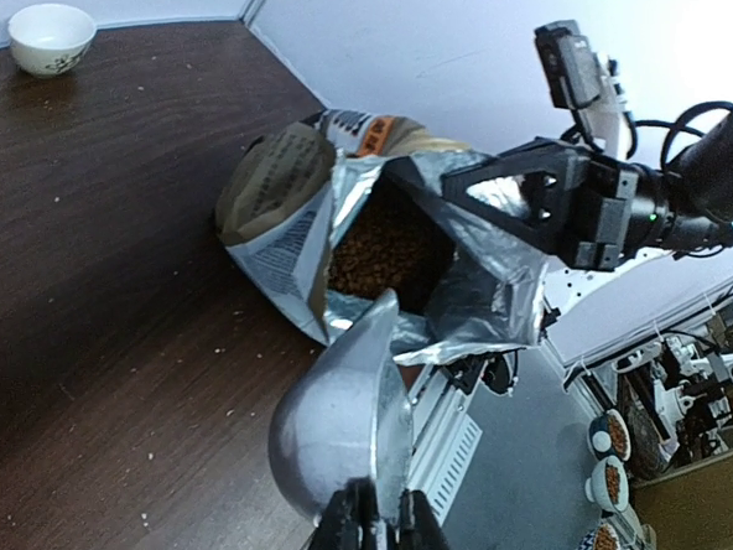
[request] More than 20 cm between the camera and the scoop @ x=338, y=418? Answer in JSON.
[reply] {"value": false}
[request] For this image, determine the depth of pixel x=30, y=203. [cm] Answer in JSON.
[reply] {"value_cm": 31.8}
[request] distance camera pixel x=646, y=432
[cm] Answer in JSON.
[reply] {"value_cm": 125.1}
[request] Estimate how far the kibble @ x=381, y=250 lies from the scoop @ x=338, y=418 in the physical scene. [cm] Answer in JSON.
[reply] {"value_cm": 28.7}
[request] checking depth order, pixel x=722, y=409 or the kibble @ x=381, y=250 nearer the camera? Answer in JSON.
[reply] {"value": "kibble @ x=381, y=250"}
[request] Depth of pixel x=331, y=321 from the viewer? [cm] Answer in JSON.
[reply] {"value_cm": 24.4}
